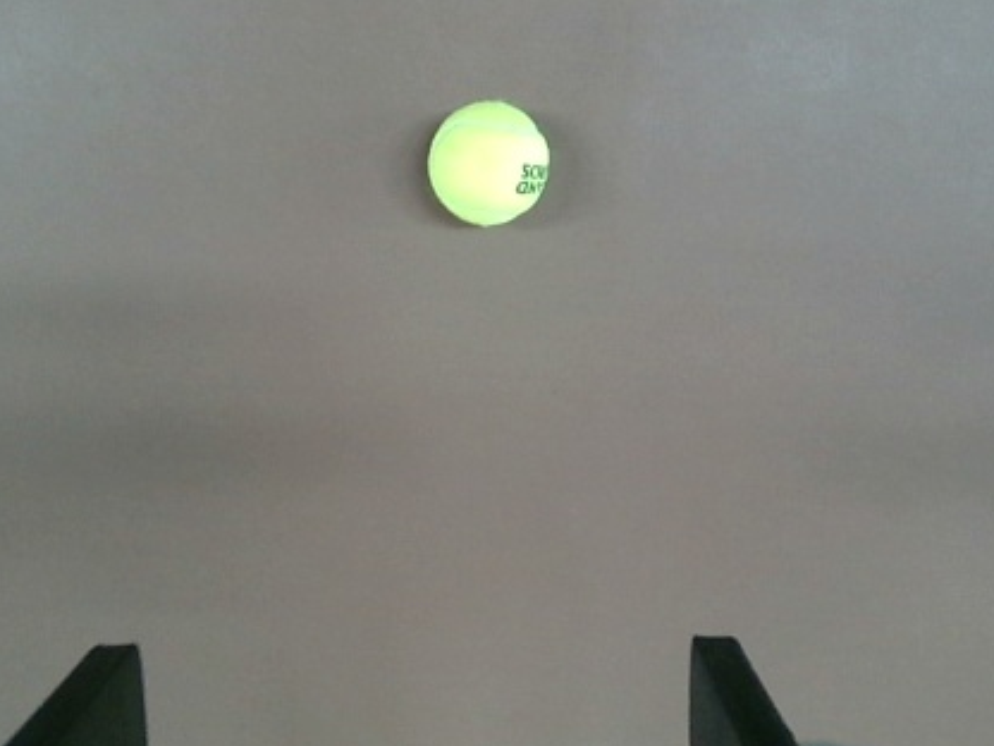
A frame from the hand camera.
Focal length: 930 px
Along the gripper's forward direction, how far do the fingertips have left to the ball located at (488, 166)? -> Looks like 13.7in.
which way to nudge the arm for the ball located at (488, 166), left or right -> Right!
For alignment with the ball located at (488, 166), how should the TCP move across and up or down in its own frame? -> It's 0.6in to the right and 4.4in up in the gripper's frame.
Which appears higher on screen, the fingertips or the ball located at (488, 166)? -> The ball located at (488, 166) is higher in the camera image.
